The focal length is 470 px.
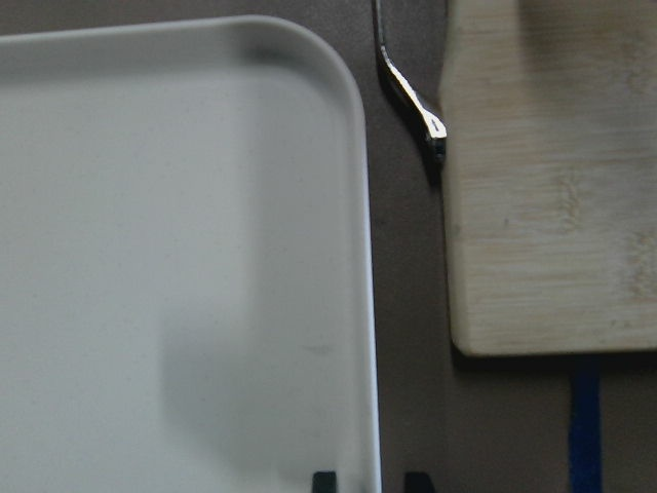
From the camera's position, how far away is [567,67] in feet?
0.440

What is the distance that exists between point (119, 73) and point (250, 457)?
136 mm

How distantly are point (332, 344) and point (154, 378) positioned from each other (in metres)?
0.061

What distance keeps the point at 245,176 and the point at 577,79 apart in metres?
0.103

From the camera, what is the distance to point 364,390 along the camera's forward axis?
150 mm

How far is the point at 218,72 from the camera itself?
0.517 ft

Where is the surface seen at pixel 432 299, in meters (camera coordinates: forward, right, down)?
(0.152, 0.033, 0.017)

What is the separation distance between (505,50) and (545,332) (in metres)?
0.081

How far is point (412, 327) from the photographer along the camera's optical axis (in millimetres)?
152

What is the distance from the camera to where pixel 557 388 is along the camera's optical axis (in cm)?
14.9

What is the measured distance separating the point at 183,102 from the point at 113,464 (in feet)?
0.407

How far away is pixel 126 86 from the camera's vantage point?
160 mm

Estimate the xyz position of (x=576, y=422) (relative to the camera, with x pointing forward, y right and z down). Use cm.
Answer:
(14.8, 7.7, 5.6)

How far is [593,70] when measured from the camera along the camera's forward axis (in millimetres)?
134

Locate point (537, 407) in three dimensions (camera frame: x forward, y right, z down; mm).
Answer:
(149, 65, 51)

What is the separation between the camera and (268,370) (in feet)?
0.511

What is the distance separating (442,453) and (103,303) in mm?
122

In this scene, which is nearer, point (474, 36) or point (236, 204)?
point (474, 36)

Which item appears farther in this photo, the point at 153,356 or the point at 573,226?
the point at 153,356

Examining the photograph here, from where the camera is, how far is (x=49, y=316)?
0.161 m
